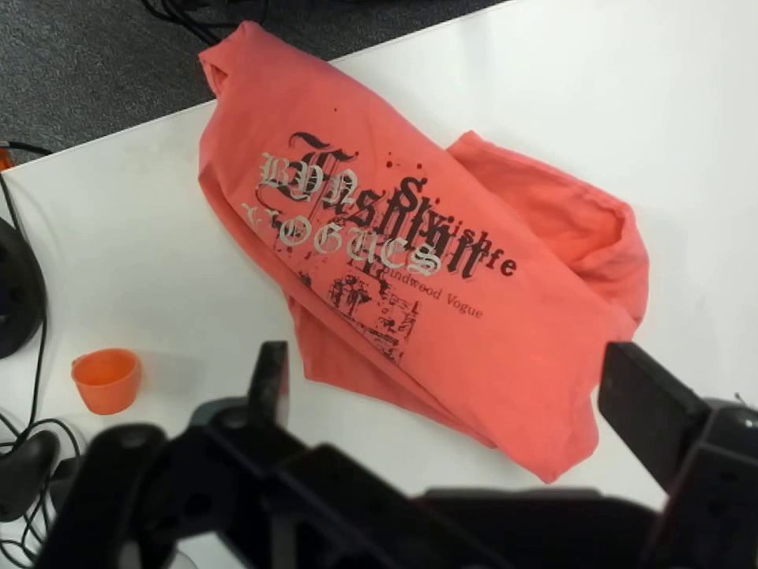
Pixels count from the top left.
### Does hugging the left side of the frame give more or less clearance from the orange cup than hugging the right side?
a. more
b. less
b

### With the camera turning leftward, would whatever is at the centre of the current view leave the shot earlier or later than the orange cup?
a. earlier
b. later
a

